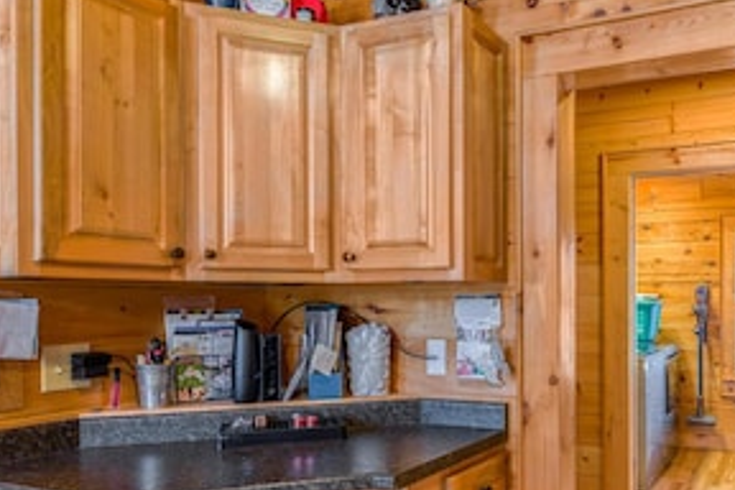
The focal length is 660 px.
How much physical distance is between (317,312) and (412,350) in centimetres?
35

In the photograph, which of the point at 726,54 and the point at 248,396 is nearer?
the point at 726,54

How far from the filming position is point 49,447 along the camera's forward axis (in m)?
2.01

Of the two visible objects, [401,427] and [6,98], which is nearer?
[6,98]

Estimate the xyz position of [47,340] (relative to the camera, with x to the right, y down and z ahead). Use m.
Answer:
(-0.84, 0.28, 2.07)

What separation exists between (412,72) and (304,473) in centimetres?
118

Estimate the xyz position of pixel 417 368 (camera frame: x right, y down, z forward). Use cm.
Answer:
(19, 43, 229)

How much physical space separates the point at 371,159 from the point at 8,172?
2.89ft

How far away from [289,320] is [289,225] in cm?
55

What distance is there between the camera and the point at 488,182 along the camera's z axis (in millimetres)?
2051

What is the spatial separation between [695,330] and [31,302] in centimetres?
518

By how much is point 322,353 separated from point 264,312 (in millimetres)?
361

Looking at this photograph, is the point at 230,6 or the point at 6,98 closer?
the point at 6,98

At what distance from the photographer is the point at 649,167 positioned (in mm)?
3322

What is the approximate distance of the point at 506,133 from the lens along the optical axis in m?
2.14

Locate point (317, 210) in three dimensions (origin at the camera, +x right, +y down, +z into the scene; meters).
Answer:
(-0.12, -0.10, 2.13)

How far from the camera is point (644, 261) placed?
229 inches

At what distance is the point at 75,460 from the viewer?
6.33 feet

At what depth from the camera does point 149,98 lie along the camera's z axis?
1987 millimetres

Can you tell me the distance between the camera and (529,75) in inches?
83.6

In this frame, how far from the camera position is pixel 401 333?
2349 mm
